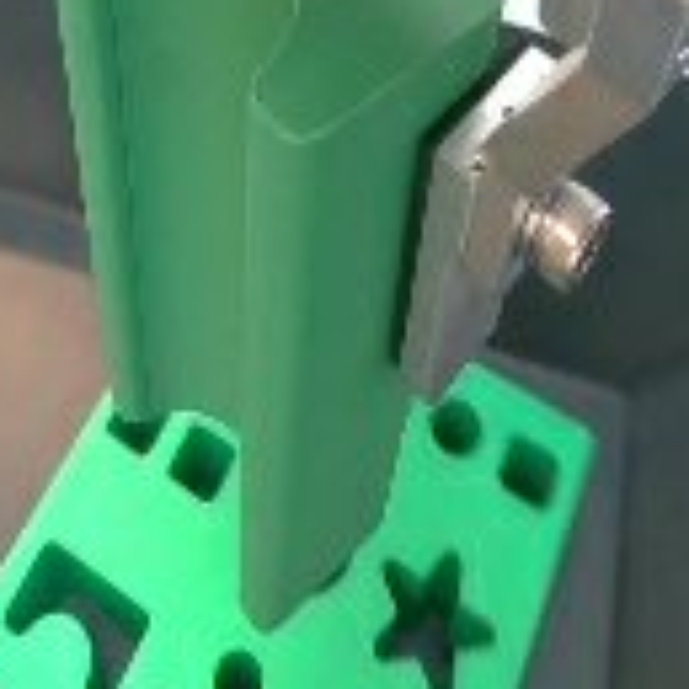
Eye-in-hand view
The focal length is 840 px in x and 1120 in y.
[INFO] depth reading for the point at 56,643: 37.1 centimetres.
[INFO] camera range gap the point at 72,494 over the point at 157,88: 26.5 centimetres.
[INFO] far object the point at 659,504 vs the point at 499,157: The point at 659,504.
[INFO] the point at 451,243 depth (from camera): 11.8 centimetres.
[INFO] depth at the point at 371,82: 10.5 centimetres.
[INFO] measured distance the point at 56,643 to the point at 371,82: 32.6 centimetres.
[INFO] real distance the point at 451,243 to the point at 157,88: 5.5 centimetres.
